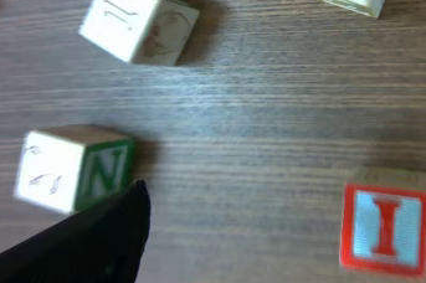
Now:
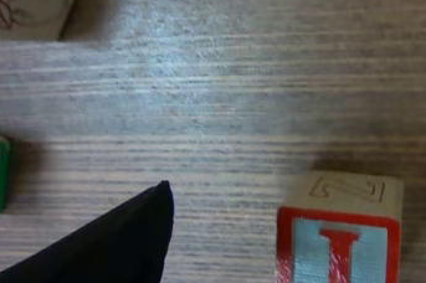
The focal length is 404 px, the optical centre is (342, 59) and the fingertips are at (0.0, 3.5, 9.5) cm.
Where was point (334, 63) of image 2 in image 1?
[380, 87]
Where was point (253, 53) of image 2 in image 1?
[320, 79]
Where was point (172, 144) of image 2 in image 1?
[256, 145]
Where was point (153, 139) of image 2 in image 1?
[242, 141]
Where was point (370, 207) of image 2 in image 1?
[408, 186]
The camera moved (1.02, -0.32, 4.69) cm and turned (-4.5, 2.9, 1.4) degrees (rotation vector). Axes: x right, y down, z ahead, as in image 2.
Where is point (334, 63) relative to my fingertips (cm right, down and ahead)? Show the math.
In image 1: (380, 87)
Lens distortion: small
Without the rotation = (380, 87) rotated by (4.5, -2.9, -1.4) degrees = (360, 54)
Disparity in x = 360 - 334 = 26 px
Pixels from centre = 360 - 342 = 18 px
Depth = (focal length * move right - pixels from centre * move ahead) / disparity = (404 * 1.02 - 18 * 4.69) / 26 = (412.08 - 84.42) / 26 = 327.66 / 26 = 12.6 cm
Right of the camera = (x - centre x) * depth / focal length = (334 - 342) * 12.6 / 404 = -0.2 cm
Down from the camera = (y - centre y) * depth / focal length = (63 - 59) * 12.6 / 404 = 0.1 cm
Offset = (right, down, depth) - fingertips = (-0.2, 0.1, 12.6) - (0.0, 3.5, 9.5) = (-0.2, -3.4, 3.1) cm
Between the fingers? no
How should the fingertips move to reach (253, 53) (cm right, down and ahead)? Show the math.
In image 1: (320, 79)
Lens distortion: small
Without the rotation = (320, 79) rotated by (4.5, -2.9, -1.4) degrees = (300, 48)
Disparity in x = 300 - 253 = 47 px
Pixels from centre = 300 - 342 = -42 px
Depth = (focal length * move right - pixels from centre * move ahead) / disparity = (404 * 1.02 - (-42) * 4.69) / 47 = (412.08 - (-196.98)) / 47 = 609.06 / 47 = 13.0 cm
Right of the camera = (x - centre x) * depth / focal length = (253 - 342) * 13.0 / 404 = -2.9 cm
Down from the camera = (y - centre y) * depth / focal length = (53 - 59) * 13.0 / 404 = -0.2 cm
Offset = (right, down, depth) - fingertips = (-2.9, -0.2, 13.0) - (0.0, 3.5, 9.5) = (-2.9, -3.7, 3.5) cm
Between the fingers? no
